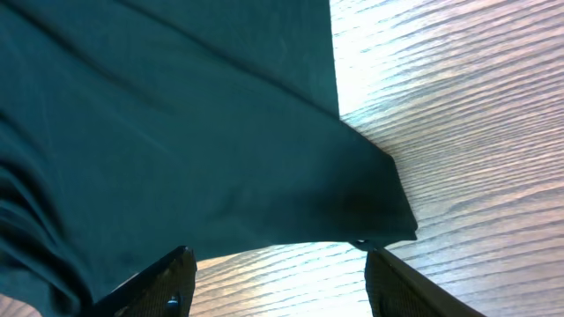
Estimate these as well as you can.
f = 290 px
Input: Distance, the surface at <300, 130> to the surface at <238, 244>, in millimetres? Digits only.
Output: 124
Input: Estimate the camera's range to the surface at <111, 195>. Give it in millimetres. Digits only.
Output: 296
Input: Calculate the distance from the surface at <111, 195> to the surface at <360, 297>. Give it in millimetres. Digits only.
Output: 266
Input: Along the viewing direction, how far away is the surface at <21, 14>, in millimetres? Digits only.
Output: 271
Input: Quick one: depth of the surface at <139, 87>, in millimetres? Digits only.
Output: 263
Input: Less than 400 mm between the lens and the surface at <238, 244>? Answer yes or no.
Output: Yes
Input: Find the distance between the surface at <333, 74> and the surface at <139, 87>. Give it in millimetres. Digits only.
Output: 176
